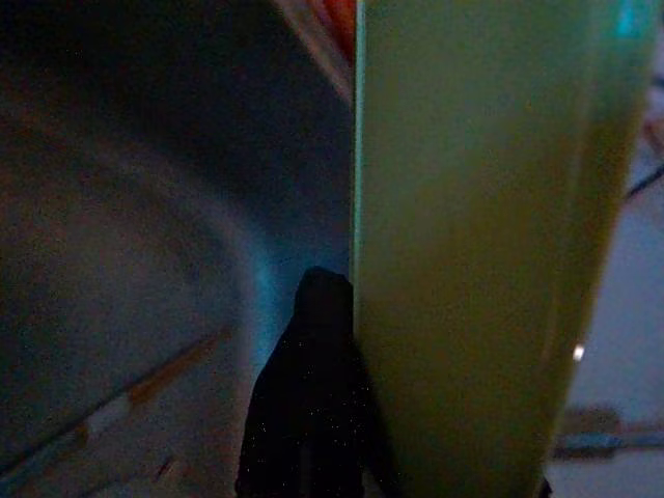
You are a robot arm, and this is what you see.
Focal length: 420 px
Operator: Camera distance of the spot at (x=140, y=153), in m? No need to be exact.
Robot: 0.32 metres
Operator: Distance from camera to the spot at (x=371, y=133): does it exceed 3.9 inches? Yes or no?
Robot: No
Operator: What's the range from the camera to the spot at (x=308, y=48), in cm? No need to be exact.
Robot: 27 centimetres
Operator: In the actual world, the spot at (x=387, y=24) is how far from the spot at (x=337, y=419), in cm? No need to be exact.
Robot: 6 centimetres
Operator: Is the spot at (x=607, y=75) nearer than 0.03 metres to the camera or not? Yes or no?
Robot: No
